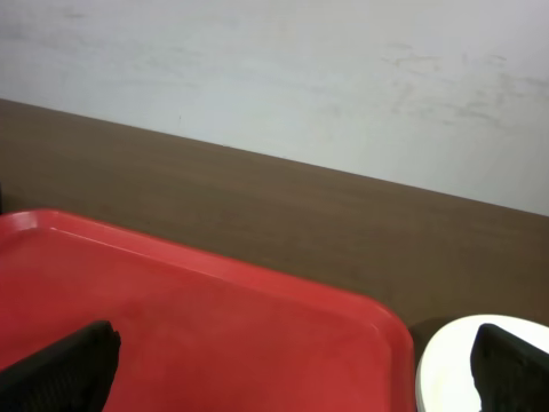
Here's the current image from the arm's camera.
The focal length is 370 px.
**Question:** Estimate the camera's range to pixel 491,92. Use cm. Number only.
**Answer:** 51.3

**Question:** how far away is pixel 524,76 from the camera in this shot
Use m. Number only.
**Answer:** 0.493

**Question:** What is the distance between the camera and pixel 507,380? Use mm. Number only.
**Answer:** 77

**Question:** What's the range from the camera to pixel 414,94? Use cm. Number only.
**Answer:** 54.1

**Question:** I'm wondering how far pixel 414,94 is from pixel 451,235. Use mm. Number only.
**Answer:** 216

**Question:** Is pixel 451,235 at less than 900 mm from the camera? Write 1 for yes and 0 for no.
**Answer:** 1

